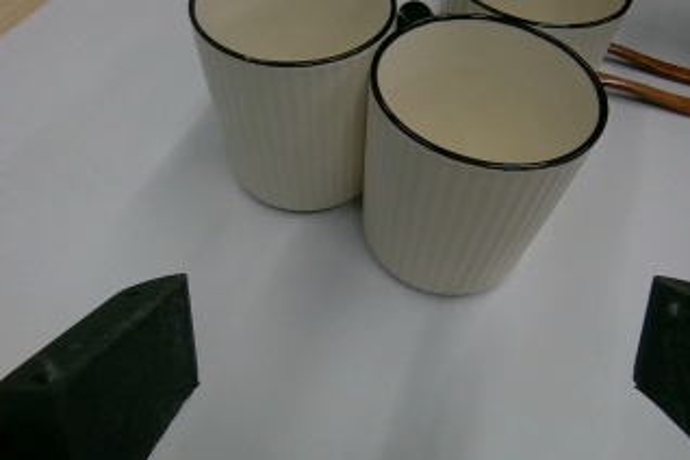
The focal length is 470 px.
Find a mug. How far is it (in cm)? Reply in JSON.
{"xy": [487, 113], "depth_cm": 23.2}
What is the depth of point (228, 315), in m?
0.22
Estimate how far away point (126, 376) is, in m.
0.07
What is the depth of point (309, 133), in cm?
20.4
